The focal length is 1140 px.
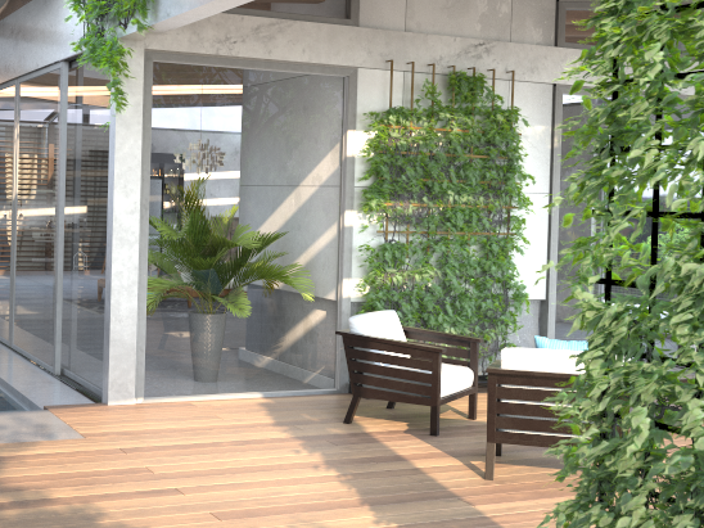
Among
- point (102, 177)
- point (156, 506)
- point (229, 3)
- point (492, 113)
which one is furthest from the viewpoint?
point (492, 113)

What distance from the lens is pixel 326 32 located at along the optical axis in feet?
29.7

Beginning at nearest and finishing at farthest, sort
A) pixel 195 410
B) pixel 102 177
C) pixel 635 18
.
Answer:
pixel 635 18, pixel 195 410, pixel 102 177

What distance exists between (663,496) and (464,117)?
6266 mm

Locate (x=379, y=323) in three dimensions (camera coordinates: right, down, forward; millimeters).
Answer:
(194, 424, 8284)

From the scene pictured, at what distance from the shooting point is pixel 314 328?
9.21 meters

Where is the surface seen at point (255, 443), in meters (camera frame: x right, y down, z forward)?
(-0.62, 1.14, 7.28)

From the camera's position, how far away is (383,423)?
26.7 ft

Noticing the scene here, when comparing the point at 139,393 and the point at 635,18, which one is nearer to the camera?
the point at 635,18

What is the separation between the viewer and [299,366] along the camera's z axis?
9.17 meters

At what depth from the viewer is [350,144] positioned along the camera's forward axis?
9.22 m

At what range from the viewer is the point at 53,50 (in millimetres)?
9876

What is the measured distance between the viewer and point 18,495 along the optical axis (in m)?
5.79

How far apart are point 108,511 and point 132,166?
340 centimetres

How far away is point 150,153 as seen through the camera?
8.45 meters

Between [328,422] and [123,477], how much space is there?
213cm

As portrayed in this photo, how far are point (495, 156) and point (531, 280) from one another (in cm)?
122

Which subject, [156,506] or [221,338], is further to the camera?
[221,338]

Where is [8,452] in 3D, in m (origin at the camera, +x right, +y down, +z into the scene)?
(-2.05, 1.13, 6.71)

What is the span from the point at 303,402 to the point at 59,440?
225cm

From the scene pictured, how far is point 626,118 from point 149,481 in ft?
12.0

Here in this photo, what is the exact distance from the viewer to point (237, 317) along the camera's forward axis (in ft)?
29.1

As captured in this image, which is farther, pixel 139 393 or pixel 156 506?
pixel 139 393
